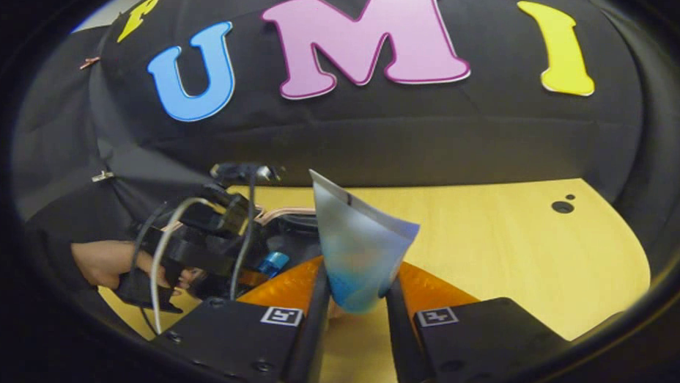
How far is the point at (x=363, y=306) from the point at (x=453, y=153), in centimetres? About 43.6 cm
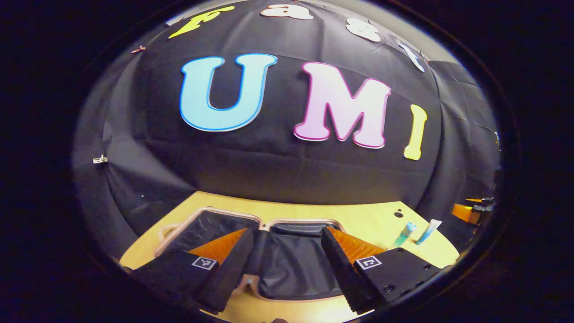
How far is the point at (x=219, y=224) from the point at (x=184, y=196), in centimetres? About 32.5 cm
